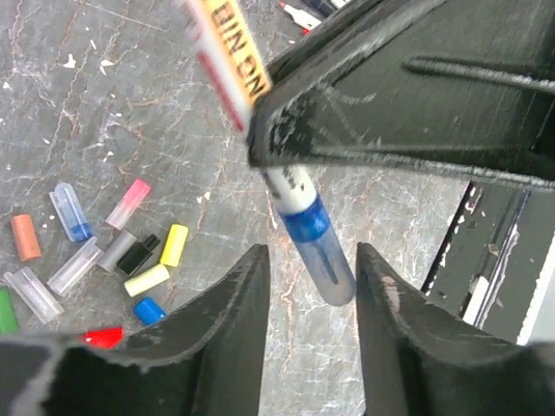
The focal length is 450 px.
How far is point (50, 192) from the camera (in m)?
0.317
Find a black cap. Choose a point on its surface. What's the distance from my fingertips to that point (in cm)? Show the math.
Where the fingertips would meet: pixel (311, 252), depth: about 14.9 cm
Black cap: pixel (140, 251), depth: about 32.6 cm
Forward = object depth - fingertip depth = 32.6 - 14.9 = 17.7 cm
Right of the fingertips: about -12.7 cm
Down from the fingertips: about 2.1 cm
Total distance = sqrt(forward^2 + right^2 + down^2) = sqrt(17.7^2 + (-12.7)^2 + 2.1^2) = 21.9 cm
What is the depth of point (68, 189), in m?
0.318
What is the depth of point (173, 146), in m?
0.356
